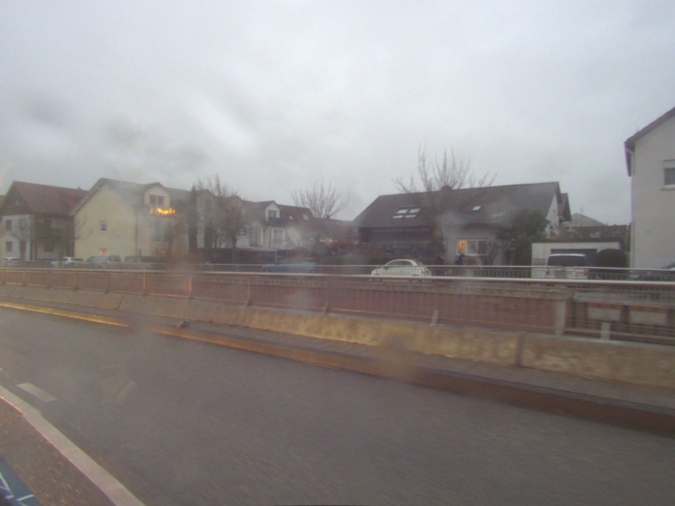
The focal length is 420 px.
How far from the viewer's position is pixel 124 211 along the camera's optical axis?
42.0 m

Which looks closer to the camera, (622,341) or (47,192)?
(622,341)

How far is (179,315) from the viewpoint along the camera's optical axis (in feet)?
30.7

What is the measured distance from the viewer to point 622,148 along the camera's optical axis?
68.7 feet

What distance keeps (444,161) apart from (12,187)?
57767 mm

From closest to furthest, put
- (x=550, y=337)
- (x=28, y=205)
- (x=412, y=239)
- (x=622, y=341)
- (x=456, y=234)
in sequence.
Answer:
(x=622, y=341) < (x=550, y=337) < (x=456, y=234) < (x=412, y=239) < (x=28, y=205)

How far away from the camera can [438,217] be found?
54.8 feet

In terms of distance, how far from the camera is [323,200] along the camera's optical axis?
66.9 ft

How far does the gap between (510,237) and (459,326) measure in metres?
17.8

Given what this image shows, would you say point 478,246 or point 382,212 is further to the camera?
point 382,212

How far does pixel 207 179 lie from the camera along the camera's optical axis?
40.4m

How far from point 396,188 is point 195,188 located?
28465 mm

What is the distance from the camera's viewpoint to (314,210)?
65.5 ft

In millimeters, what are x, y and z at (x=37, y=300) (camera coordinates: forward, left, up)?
(13834, 10052, -1563)

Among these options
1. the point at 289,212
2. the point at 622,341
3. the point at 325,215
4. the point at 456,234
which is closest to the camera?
the point at 622,341

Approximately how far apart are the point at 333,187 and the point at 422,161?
435cm

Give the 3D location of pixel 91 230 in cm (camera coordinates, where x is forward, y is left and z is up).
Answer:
(4456, 2645, 232)

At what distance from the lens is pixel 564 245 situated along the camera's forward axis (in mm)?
26091

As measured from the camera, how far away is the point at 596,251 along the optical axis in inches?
993

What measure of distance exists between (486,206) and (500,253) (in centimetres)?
1909

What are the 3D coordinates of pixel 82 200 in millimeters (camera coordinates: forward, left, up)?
(54158, 33430, 6717)

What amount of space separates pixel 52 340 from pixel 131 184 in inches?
1703

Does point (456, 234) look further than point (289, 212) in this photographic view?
No
